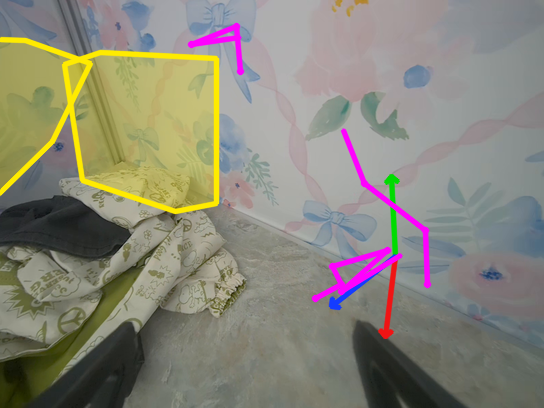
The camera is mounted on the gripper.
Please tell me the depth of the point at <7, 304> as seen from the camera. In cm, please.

23.5 cm

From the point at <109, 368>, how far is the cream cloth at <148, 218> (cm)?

33.9 cm

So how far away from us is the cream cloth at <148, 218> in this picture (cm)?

36.8 cm

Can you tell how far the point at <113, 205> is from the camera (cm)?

34.6 cm

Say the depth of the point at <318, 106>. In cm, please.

39.7 cm

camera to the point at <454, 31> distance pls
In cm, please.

29.7 cm

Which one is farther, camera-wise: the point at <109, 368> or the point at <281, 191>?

the point at <281, 191>

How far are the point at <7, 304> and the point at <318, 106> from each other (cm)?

49.8 cm

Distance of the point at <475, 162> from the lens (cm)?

35.4 cm

